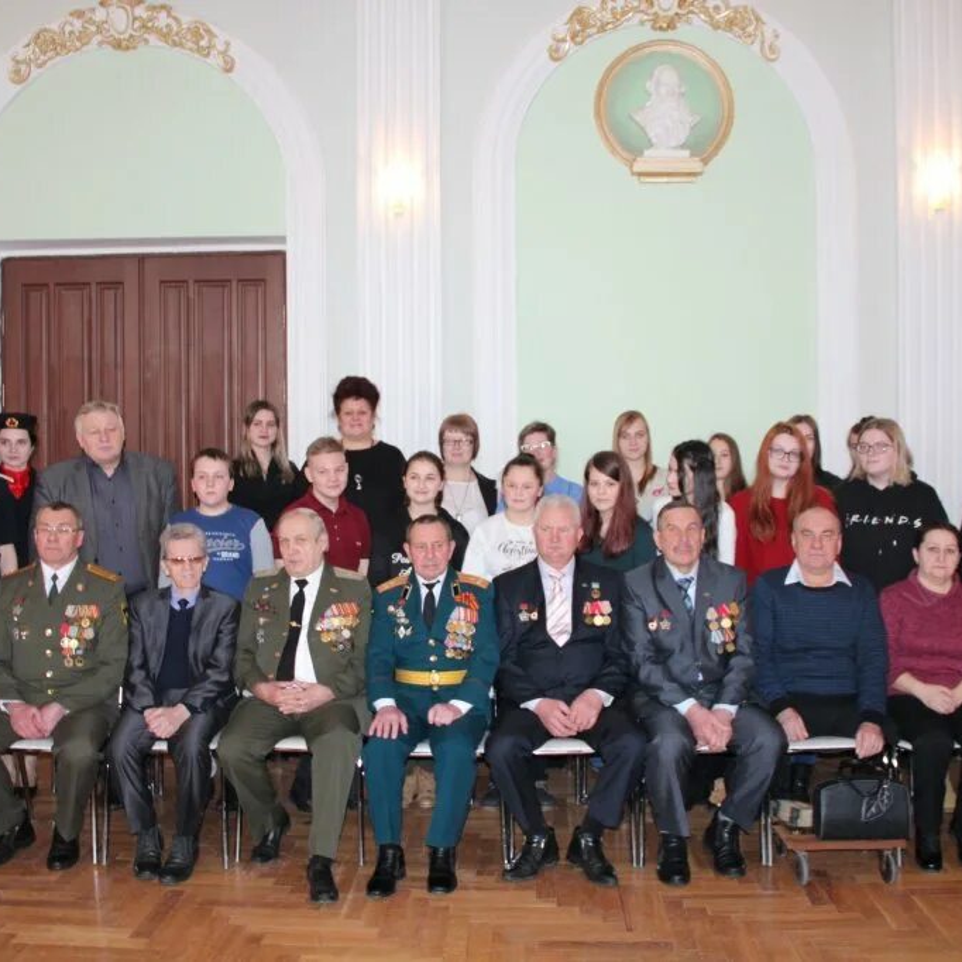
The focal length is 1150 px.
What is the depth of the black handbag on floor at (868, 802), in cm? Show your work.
Opposite edges: (813, 807), (911, 808)
Real size ≈ 32.0 cm
Size in the image = √((911 - 813)² + (808 - 807)²) = 98 px
Depth = focal length · real size / size in the image = 1150 · 32.0 / 98 = 375.5 cm
